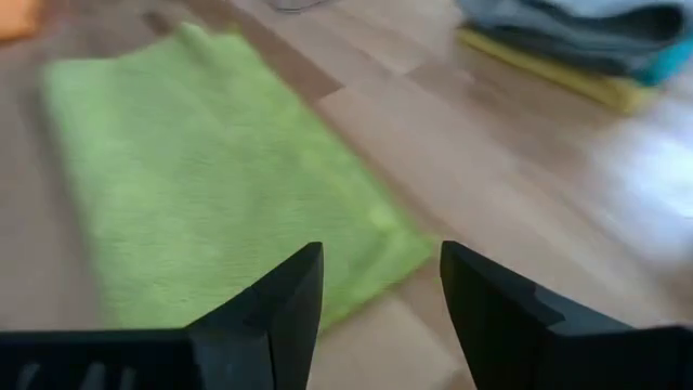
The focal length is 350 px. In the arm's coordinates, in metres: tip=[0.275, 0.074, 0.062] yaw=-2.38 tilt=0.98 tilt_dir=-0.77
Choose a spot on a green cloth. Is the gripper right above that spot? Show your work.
Green cloth: pixel (218, 178)
Where the gripper would land: (383, 326)
Error right in the picture ≈ -0.103 m
Error up in the picture ≈ 0.094 m
Picture right, in the arm's axes = (cos(yaw), sin(yaw)) = (cos(-2.38), sin(-2.38)) = (-0.724, -0.690)
Picture up, in the arm's axes = (-sin(yaw), cos(yaw)) = (0.690, -0.724)
Move = error right * picture right + error up * picture up = -0.103 * (-0.724, -0.690) + 0.094 * (0.690, -0.724) = (0.139, 0.003) m
New position = tip + move = (0.275, 0.074) + (0.139, 0.003) = (0.414, 0.077) m
Length of the move = sqrt(0.139^2 + 0.003^2) = 0.139 m
Lined up (within 0.02 m)? 0.139 >= 0.02, so no
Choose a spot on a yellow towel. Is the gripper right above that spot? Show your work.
Yellow towel: pixel (619, 92)
Where the gripper would land: (383, 326)
Error right in the picture ≈ 0.185 m
Error up in the picture ≈ 0.166 m
Picture right, in the arm's axes = (cos(yaw), sin(yaw)) = (cos(-2.38), sin(-2.38)) = (-0.724, -0.690)
Picture up, in the arm's axes = (-sin(yaw), cos(yaw)) = (0.690, -0.724)
Move = error right * picture right + error up * picture up = 0.185 * (-0.724, -0.690) + 0.166 * (0.690, -0.724) = (-0.019, -0.248) m
New position = tip + move = (0.275, 0.074) + (-0.019, -0.248) = (0.256, -0.174) m
Length of the move = sqrt((-0.019)^2 + (-0.248)^2) = 0.249 m
Lined up (within 0.02 m)? 0.249 >= 0.02, so no
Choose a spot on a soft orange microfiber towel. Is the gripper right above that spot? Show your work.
Soft orange microfiber towel: pixel (15, 31)
Where the gripper would land: (383, 326)
Error right in the picture ≈ -0.328 m
Error up in the picture ≈ 0.265 m
Picture right, in the arm's axes = (cos(yaw), sin(yaw)) = (cos(-2.38), sin(-2.38)) = (-0.724, -0.690)
Picture up, in the arm's axes = (-sin(yaw), cos(yaw)) = (0.690, -0.724)
Move = error right * picture right + error up * picture up = -0.328 * (-0.724, -0.690) + 0.265 * (0.690, -0.724) = (0.420, 0.034) m
New position = tip + move = (0.275, 0.074) + (0.420, 0.034) = (0.695, 0.108) m
Length of the move = sqrt(0.420^2 + 0.034^2) = 0.421 m
Lined up (within 0.02 m)? 0.421 >= 0.02, so no
